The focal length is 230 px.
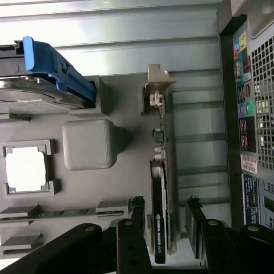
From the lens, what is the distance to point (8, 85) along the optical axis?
127 mm

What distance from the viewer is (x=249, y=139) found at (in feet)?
0.749

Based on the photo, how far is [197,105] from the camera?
26.8cm

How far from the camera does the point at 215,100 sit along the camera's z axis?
0.265m

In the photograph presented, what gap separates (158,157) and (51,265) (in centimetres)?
13.4

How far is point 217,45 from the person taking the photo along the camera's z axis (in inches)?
10.36

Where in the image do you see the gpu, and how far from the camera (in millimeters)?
(159, 194), 193 millimeters

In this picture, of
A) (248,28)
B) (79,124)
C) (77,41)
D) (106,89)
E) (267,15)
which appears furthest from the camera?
(77,41)

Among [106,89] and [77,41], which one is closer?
[106,89]

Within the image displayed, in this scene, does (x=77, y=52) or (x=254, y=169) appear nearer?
(x=254, y=169)

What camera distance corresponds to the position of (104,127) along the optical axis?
12.9cm

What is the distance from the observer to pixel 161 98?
0.191 meters

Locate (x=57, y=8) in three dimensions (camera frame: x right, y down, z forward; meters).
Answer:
(-0.095, -0.154, 0.276)

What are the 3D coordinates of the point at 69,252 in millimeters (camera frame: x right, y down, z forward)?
(-25, 43, 85)

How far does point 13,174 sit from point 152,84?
0.199m

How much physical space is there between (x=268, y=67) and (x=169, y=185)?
163mm

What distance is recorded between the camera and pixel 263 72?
0.623 ft

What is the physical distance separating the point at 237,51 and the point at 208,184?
0.157 m
